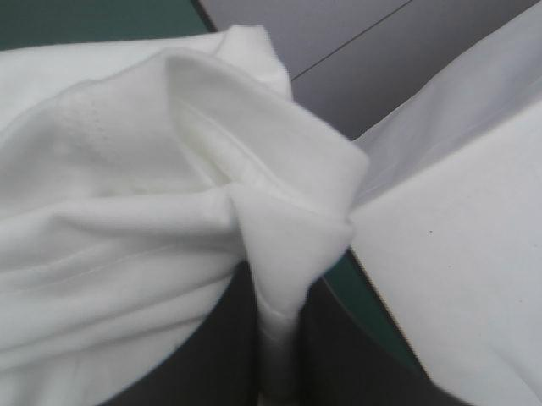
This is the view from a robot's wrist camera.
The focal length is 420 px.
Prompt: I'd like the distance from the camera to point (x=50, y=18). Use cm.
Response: approx. 15.9 centimetres

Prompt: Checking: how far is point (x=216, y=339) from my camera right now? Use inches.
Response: approx. 3.1 inches

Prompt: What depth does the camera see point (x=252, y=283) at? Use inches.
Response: approx. 4.0 inches

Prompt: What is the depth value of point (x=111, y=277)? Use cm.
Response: approx. 12.1 centimetres

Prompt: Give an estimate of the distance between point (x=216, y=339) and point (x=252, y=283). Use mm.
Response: approx. 24 millimetres

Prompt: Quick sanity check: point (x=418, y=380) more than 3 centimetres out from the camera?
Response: yes

